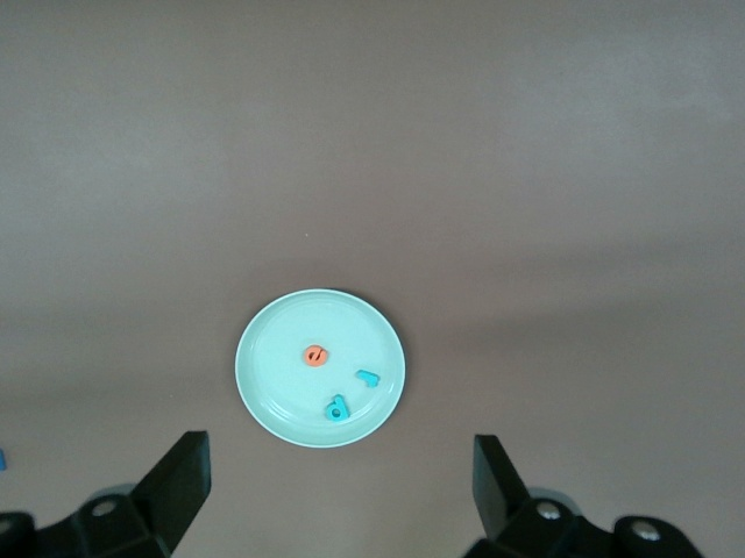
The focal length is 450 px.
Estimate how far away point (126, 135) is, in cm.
48.8
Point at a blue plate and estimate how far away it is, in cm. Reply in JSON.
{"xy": [311, 403], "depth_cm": 55.5}
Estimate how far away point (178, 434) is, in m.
0.565
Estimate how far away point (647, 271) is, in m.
0.533
